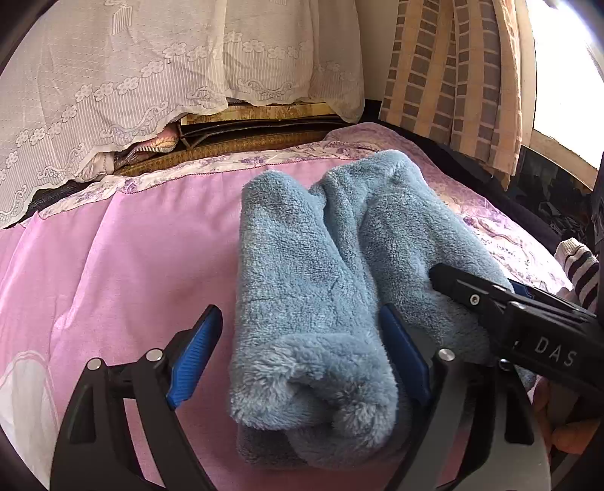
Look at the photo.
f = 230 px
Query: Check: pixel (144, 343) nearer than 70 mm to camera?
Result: No.
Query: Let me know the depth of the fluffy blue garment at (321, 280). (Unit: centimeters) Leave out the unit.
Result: 9.9
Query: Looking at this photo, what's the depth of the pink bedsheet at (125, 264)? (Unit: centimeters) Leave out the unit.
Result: 19.6
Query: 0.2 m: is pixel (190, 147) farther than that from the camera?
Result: Yes.
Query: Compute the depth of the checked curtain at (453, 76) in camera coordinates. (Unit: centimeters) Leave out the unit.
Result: 34.7
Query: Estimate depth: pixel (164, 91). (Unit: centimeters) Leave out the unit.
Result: 34.9
